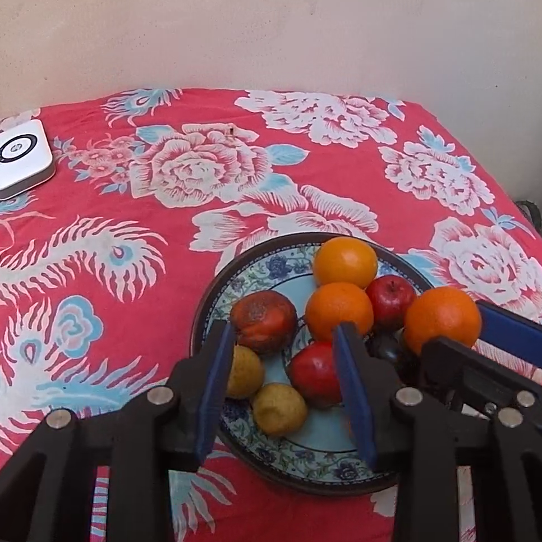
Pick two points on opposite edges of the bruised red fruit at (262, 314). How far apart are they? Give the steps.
Physical size ~ 3.0 cm
Edge pixels: (255, 292), (275, 352)
Size in pixels = sqrt((275 - 255)**2 + (352 - 292)**2) = 63 px
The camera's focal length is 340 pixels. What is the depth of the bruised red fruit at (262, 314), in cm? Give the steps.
Distance from the camera = focal length * physical size / size in pixels = 340 * 3.0 / 63 = 16.2 cm
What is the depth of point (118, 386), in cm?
14.7
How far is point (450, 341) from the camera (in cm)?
11.8
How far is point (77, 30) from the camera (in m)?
0.246
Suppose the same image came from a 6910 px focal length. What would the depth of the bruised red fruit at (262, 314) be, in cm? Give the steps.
Distance from the camera = focal length * physical size / size in pixels = 6910 * 3.0 / 63 = 329.0 cm
